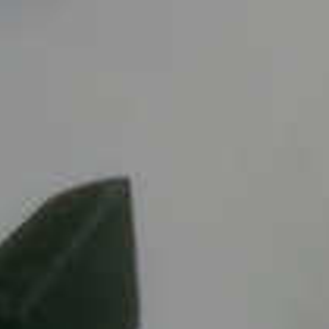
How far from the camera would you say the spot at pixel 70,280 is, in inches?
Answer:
Roughly 3.2 in.
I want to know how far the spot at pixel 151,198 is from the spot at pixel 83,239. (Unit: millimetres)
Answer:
Roughly 147 mm.
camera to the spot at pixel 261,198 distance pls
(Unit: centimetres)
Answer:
Roughly 22.0 cm.
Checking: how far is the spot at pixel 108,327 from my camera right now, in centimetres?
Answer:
Roughly 9.0 cm.
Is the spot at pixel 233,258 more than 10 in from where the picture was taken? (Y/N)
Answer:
N.
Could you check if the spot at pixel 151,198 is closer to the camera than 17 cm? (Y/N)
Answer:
N.
